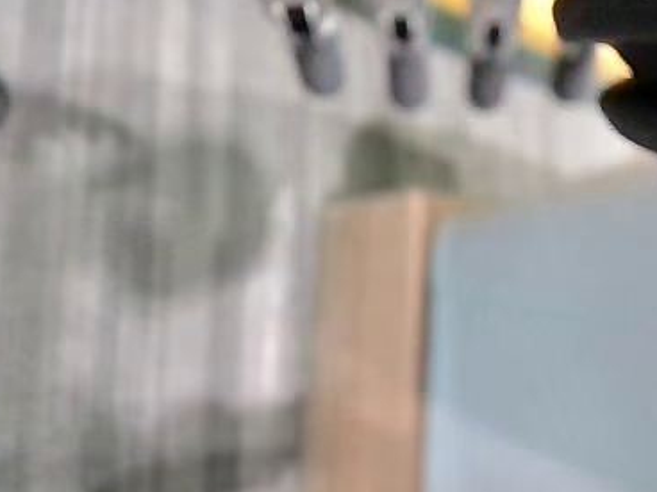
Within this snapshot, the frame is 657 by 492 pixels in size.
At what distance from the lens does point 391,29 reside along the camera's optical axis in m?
0.141

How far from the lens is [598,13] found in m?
0.055

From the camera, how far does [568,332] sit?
1.153ft

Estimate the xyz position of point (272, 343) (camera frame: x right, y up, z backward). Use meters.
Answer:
(-0.057, -0.104, -0.613)

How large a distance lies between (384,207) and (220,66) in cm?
23.8

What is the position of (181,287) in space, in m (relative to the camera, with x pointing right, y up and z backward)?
(-0.140, -0.040, -0.569)

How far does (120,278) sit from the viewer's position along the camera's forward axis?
21.41 inches

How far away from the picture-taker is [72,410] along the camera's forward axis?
521mm

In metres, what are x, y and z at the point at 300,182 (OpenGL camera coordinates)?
(-0.030, 0.075, -0.643)

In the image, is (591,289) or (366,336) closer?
(591,289)

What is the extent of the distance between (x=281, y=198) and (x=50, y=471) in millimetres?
319

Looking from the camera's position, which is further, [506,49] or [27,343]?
[27,343]

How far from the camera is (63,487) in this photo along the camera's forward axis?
516mm

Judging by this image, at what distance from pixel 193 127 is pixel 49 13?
15.3 centimetres

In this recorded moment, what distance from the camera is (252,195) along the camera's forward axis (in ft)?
2.004

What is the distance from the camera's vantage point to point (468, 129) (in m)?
0.807

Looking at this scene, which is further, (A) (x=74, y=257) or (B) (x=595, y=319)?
(A) (x=74, y=257)

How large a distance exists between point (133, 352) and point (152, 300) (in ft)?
0.160

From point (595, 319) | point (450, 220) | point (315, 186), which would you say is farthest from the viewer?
point (315, 186)

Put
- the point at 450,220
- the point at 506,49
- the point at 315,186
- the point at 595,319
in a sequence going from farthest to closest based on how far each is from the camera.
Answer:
the point at 315,186 > the point at 450,220 > the point at 595,319 > the point at 506,49

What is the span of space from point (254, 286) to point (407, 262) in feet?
0.604

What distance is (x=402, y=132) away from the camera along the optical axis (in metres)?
0.732

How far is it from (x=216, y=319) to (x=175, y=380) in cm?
6.6
